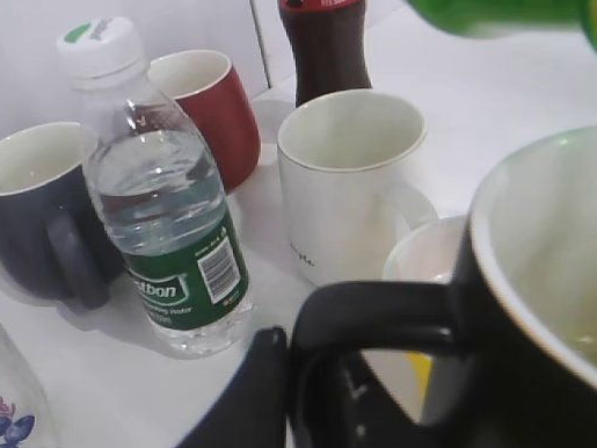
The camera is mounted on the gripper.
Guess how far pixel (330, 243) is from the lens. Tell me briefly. 30.7 cm or so.
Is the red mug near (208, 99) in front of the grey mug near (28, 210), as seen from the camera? no
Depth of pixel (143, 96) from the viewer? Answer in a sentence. The depth is 24.0 cm.
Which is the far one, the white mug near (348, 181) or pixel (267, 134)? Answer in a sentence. Pixel (267, 134) sits farther back.
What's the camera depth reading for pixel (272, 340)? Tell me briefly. 11.0 cm from the camera.
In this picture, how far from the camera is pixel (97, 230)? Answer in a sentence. Its depth is about 32.6 cm.
